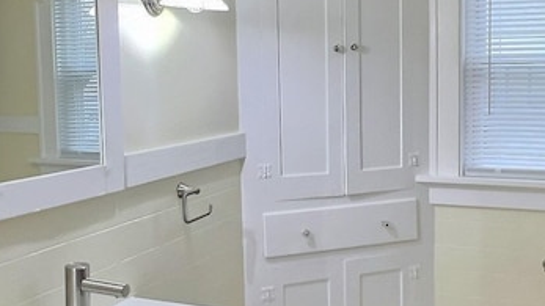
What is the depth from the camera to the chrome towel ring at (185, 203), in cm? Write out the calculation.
Edges: (188, 185), (188, 226)
True span across the view ≈ 13.6 cm
Span in pixels = 226 - 185 = 41 px
Focal length ≈ 680 px
Depth = focal length * true span / span in pixels = 680 * 13.6 / 41 = 225.6 cm
